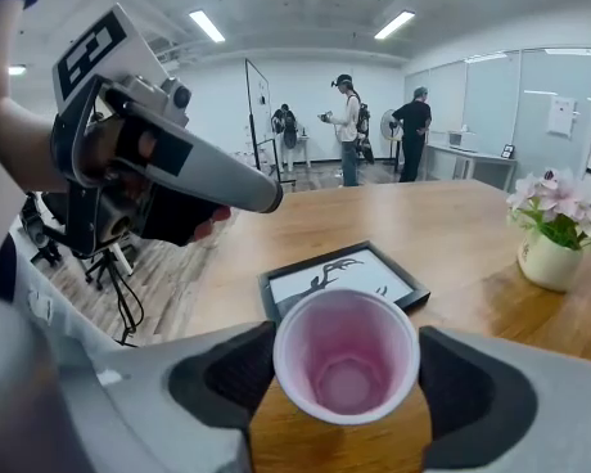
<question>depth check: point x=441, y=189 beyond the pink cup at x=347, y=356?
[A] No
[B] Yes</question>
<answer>[B] Yes</answer>
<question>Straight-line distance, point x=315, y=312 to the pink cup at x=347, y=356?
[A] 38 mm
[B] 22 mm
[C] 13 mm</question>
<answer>[A] 38 mm</answer>
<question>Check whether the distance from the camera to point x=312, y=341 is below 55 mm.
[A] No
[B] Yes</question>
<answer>[A] No</answer>
